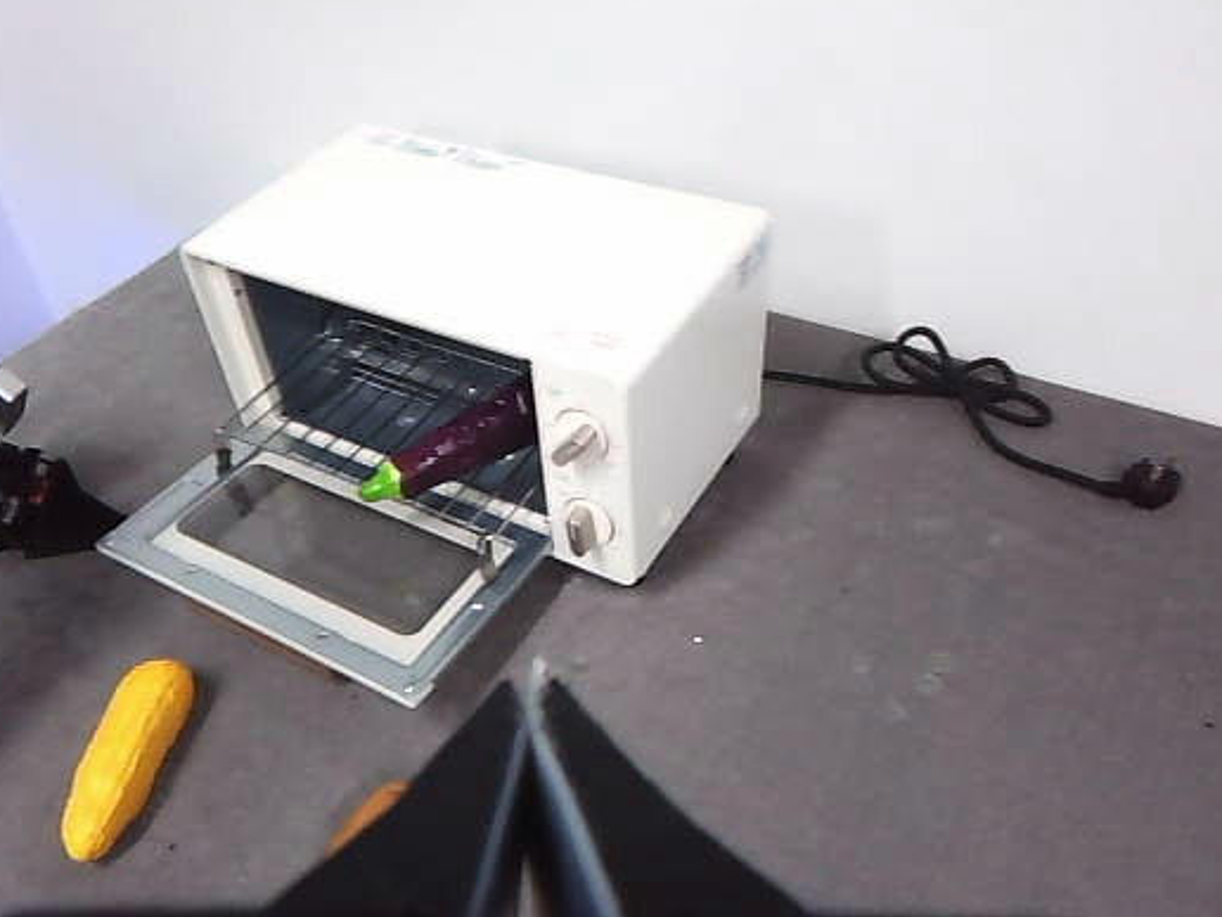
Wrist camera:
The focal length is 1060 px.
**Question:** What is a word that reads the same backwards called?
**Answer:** It is called a palindrome.

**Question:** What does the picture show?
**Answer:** A white toaster oven with its door open stands on a grey surface, with a purple eggplant-like item on its rack.

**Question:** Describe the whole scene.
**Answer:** A white toaster oven sits on a grey surface against a pale wall, its door lowered and a purple item with a green tip resting on the rack. A black power cord with an unplugged plug lies to the right, and a long yellow item lies at the lower left. Dark gripper fingers reach in from the bottom, and part of some dark equipment shows at the left edge.

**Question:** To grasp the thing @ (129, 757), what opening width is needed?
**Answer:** 2 inches

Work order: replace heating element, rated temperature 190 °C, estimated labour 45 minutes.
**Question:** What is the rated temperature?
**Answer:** The rated temperature is 190 °C.

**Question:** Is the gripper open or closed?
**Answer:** The gripper is closed, with its two dark fingertips meeting.

